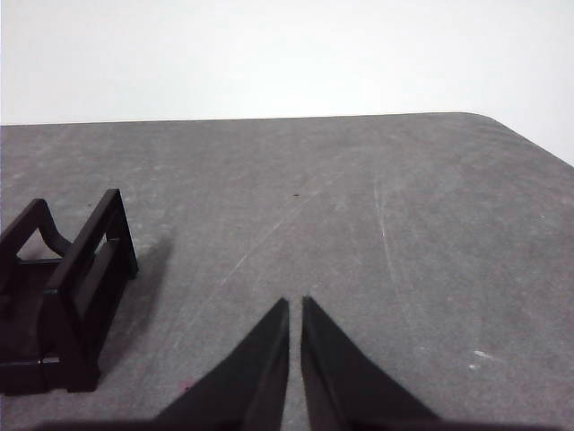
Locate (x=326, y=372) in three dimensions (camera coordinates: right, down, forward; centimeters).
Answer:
(0.6, 3.1, 8.0)

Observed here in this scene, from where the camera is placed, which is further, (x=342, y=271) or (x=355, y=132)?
(x=355, y=132)

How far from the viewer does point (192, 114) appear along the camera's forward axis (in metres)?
0.690

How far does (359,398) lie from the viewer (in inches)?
2.80

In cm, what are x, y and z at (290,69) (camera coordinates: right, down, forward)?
(-0.7, -23.8, 66.7)

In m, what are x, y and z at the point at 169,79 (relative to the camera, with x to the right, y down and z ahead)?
(-0.202, -0.219, 0.660)

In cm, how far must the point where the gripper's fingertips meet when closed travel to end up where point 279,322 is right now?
2.1

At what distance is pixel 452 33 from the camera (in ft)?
2.164

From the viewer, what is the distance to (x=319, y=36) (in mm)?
646

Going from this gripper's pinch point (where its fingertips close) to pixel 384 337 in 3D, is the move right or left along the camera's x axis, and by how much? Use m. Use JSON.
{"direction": "right", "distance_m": 0.062}

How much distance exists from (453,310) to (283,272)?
0.446 feet

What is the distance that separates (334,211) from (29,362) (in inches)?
11.53

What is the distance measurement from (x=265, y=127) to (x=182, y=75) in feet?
0.518

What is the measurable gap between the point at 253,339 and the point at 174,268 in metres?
0.271

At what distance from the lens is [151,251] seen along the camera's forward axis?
1.209 ft

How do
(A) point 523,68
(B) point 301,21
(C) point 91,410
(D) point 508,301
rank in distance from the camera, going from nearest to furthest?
1. (C) point 91,410
2. (D) point 508,301
3. (B) point 301,21
4. (A) point 523,68

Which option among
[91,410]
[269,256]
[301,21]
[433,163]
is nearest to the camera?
[91,410]

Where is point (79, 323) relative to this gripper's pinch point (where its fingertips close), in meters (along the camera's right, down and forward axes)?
(-0.122, 0.032, 0.107)

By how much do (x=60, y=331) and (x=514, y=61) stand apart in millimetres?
756

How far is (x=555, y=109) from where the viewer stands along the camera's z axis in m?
0.733

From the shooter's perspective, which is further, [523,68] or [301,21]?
[523,68]

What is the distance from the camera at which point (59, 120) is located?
0.679 meters

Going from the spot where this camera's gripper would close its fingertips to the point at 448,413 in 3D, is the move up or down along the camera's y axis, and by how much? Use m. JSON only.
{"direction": "down", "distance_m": 0.085}

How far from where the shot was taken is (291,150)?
58.5 cm

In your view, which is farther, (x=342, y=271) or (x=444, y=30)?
(x=444, y=30)

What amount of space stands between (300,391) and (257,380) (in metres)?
0.184

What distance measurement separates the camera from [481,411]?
0.770 ft
